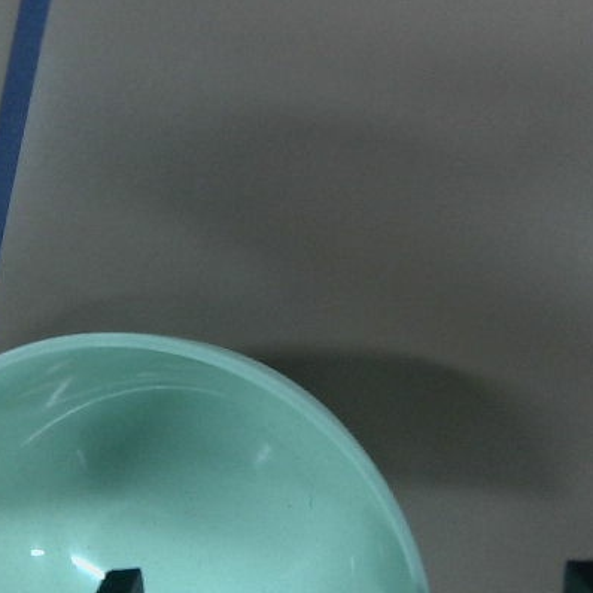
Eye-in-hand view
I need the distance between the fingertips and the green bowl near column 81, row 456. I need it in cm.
10.5
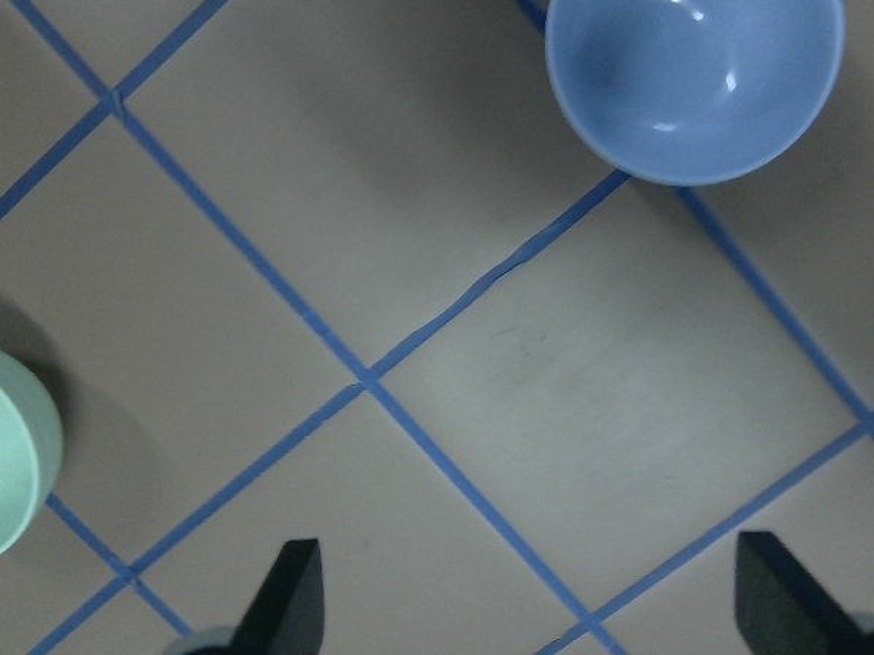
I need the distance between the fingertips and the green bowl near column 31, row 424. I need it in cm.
36.0
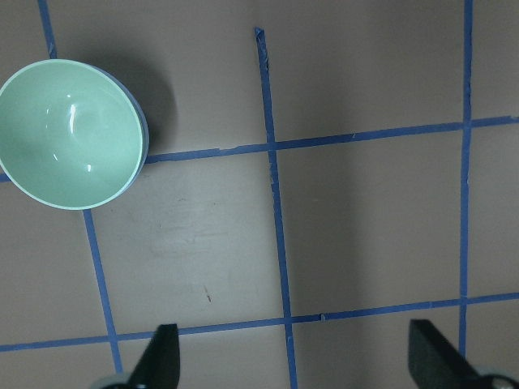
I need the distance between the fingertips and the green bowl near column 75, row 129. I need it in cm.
38.8
